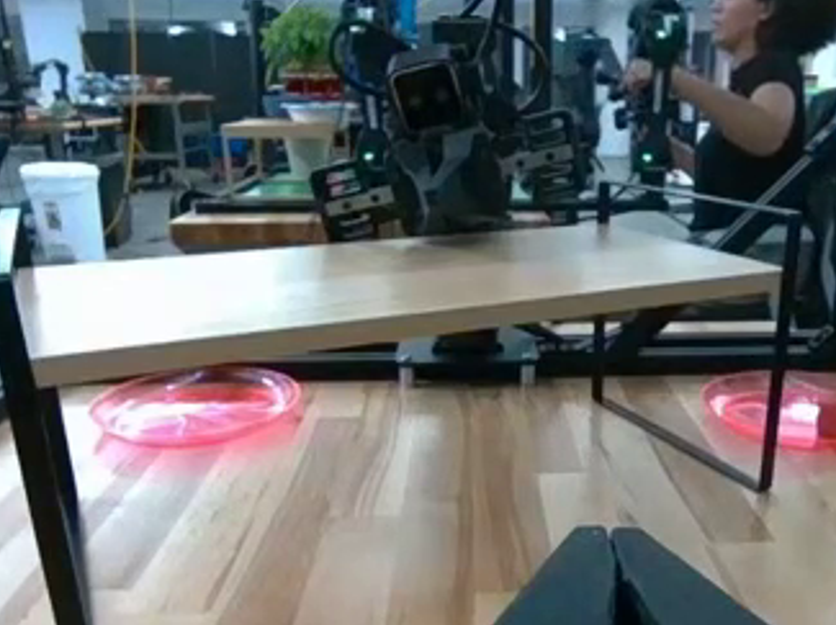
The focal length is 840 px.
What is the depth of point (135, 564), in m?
0.46
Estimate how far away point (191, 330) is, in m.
0.33
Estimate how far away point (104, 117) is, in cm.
486.7
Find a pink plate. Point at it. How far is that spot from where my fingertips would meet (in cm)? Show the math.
Where the fingertips would meet: at (618, 565), depth ~ 11.0 cm
Pink plate: at (201, 405), depth ~ 67.8 cm
Ahead = object depth - fingertip depth = 67.8 - 11.0 = 56.8 cm
Right of the fingertips ~ -28.7 cm
Down from the fingertips ~ -3.1 cm
Total distance = sqrt(ahead**2 + right**2 + down**2) = sqrt(56.8**2 + (-28.7)**2 + (-3.1)**2) = 63.7 cm
